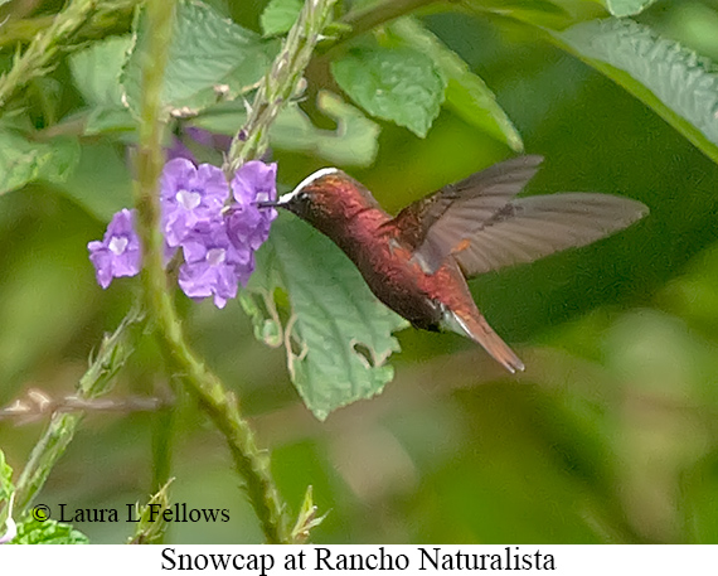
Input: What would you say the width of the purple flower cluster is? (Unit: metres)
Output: 0.036 m.
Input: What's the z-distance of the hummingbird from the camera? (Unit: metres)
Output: 0.281 m.
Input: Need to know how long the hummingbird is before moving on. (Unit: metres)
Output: 0.074 m.
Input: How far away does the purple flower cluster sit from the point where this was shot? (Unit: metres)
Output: 0.272 m.
